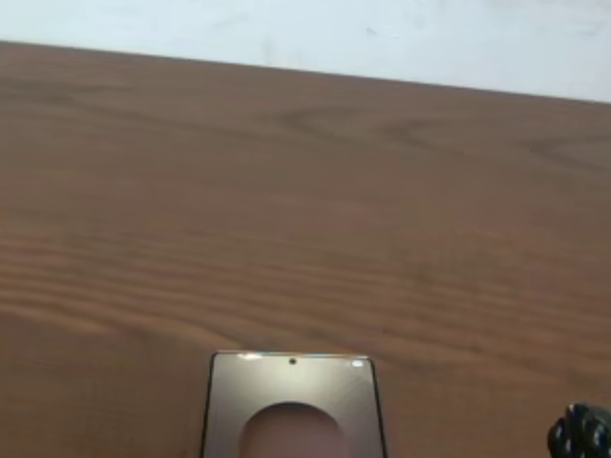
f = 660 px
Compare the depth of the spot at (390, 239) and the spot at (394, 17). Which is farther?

spot at (394, 17)

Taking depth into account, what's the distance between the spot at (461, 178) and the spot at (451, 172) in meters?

0.009

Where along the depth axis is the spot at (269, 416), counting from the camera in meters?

0.294

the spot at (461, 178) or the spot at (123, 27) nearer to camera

spot at (461, 178)

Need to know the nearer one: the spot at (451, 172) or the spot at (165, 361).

spot at (165, 361)

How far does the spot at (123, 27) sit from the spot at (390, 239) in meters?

0.340

